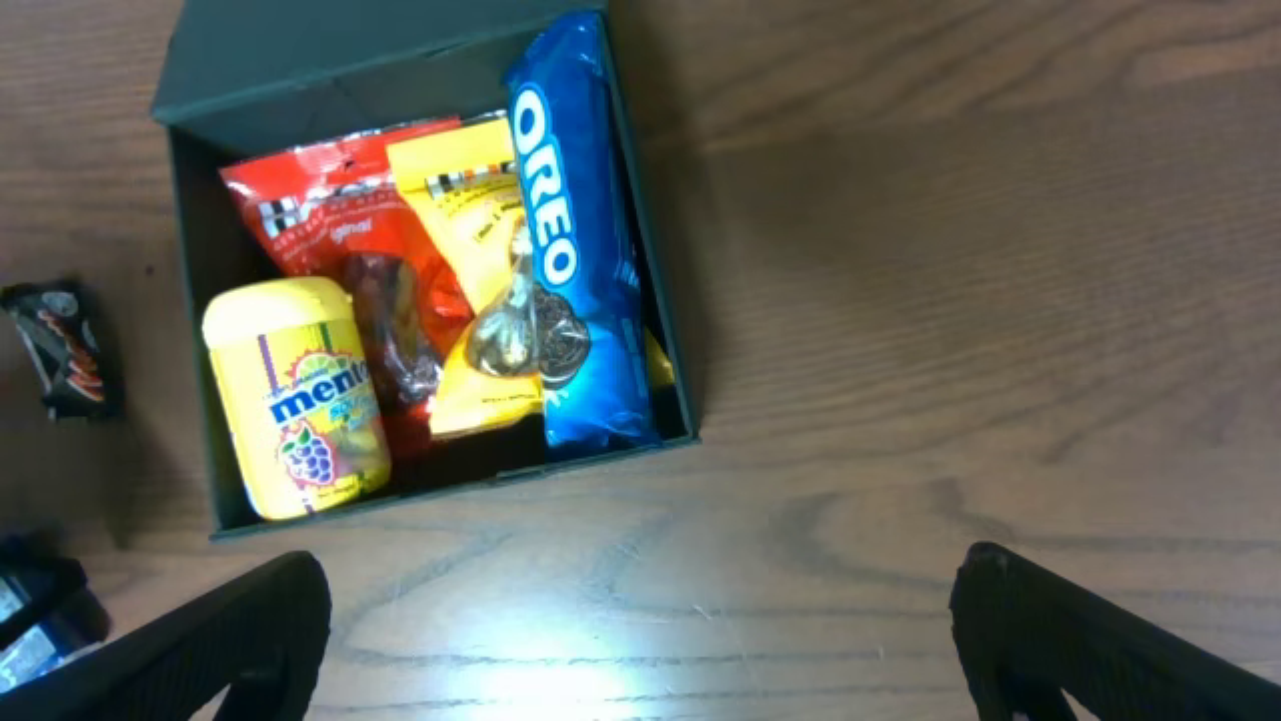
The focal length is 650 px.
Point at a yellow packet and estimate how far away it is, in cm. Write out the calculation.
Position in the image: (451, 167)
Opposite edges: (449, 132), (495, 426)
Apparent size = √((495 - 449)² + (426 - 132)²) = 298 px
True size ≈ 14.2 cm
Depth = focal length · true size / apparent size = 650 · 14.2 / 298 = 31.0 cm
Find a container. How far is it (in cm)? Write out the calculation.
Position in the image: (283, 337)
Opposite edges: (267, 282), (327, 507)
Apparent size = √((327 - 267)² + (507 - 282)²) = 233 px
True size ≈ 8.9 cm
Depth = focal length · true size / apparent size = 650 · 8.9 / 233 = 24.8 cm
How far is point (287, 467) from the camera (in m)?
0.24
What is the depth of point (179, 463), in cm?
34.1
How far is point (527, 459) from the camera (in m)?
0.28
